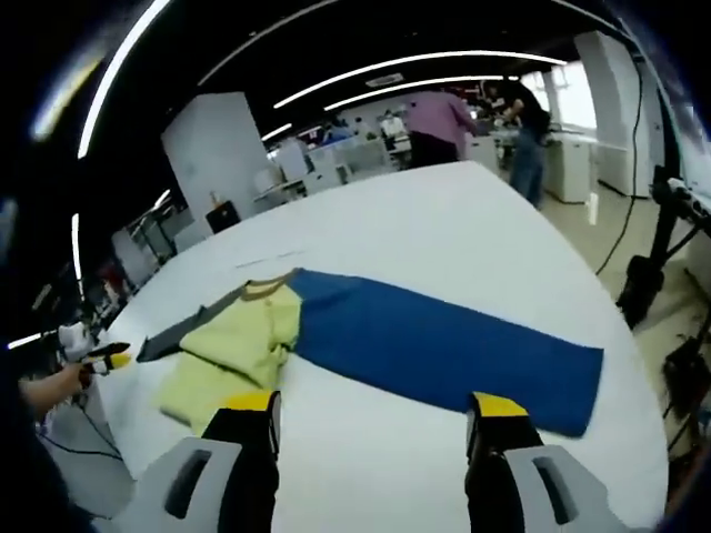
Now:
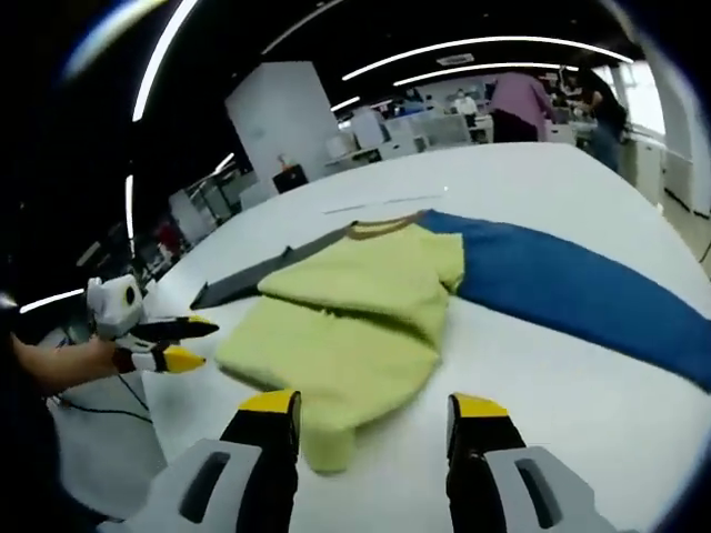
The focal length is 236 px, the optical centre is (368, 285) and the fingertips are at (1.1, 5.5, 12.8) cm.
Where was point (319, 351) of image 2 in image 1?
[214, 396]
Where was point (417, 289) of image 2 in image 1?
[257, 352]
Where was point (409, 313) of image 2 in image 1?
[252, 373]
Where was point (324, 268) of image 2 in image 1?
[219, 329]
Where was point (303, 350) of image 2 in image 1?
[206, 395]
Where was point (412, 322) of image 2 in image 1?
[255, 379]
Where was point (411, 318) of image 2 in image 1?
[253, 376]
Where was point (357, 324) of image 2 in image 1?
[233, 377]
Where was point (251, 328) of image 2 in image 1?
[178, 378]
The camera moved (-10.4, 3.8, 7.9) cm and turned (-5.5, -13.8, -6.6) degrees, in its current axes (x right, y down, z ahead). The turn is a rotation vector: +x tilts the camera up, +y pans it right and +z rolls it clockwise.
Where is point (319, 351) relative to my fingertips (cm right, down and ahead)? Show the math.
Match in image 1: (214, 396)
Lens distortion: too large to triangulate
Depth ≈ 18.6 cm
Right of the camera ≈ -4.1 cm
Down from the camera ≈ 5.4 cm
Offset = (right, down, depth) - fingertips = (-4.1, 5.4, 18.6) - (1.1, 5.5, 12.8) = (-5.2, -0.1, 5.8) cm
Between the fingers? no
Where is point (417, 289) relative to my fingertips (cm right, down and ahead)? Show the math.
Match in image 1: (257, 352)
Lens distortion: too large to triangulate
Depth ≈ 17.7 cm
Right of the camera = (x - centre x) * depth / focal length = (417 - 368) * 17.7 / 236 = 3.7 cm
Down from the camera = (y - centre y) * depth / focal length = (289 - 285) * 17.7 / 236 = 0.3 cm
Offset = (right, down, depth) - fingertips = (3.7, 0.3, 17.7) - (1.1, 5.5, 12.8) = (2.6, -5.2, 4.9) cm
Between the fingers? no
